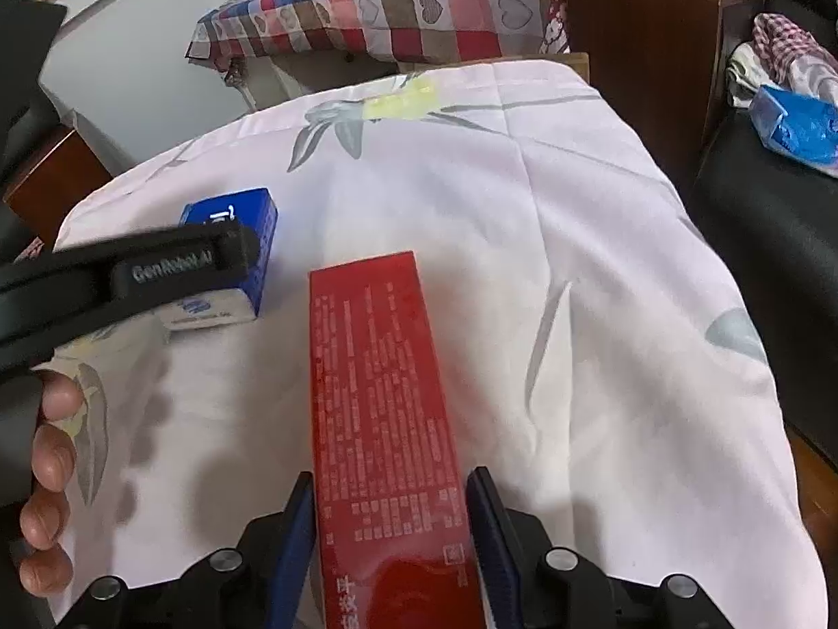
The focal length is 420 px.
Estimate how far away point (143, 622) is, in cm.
6.0
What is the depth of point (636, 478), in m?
0.107
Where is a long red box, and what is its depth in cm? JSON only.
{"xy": [392, 462], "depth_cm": 11.2}
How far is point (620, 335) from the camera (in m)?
0.129
